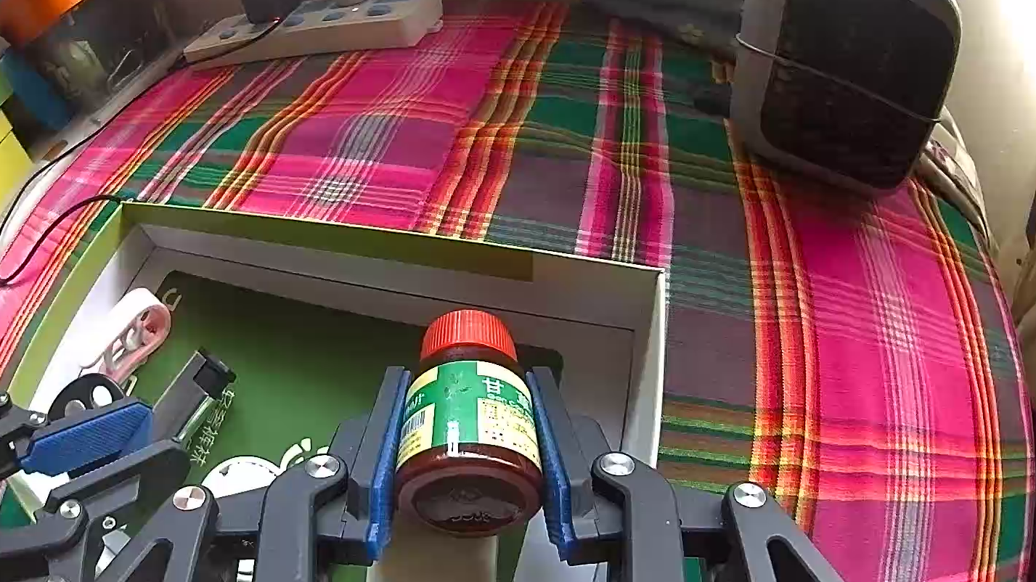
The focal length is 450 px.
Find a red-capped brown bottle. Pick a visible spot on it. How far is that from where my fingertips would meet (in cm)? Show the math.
Where the fingertips would meet: pixel (467, 391), depth ≈ 12.9 cm
Red-capped brown bottle: pixel (467, 451), depth ≈ 7.8 cm
Forward = object depth − fingertip depth = 7.8 − 12.9 = -5.1 cm
Right of the fingertips ≈ 0.0 cm
Down from the fingertips ≈ -0.3 cm
Distance = √(forward² + right² + down²) = √((-5.1)² + 0.0² + (-0.3)²) = 5.1 cm
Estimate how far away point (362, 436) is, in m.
0.09
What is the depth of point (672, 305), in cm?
14.9
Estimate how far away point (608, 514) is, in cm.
7.0
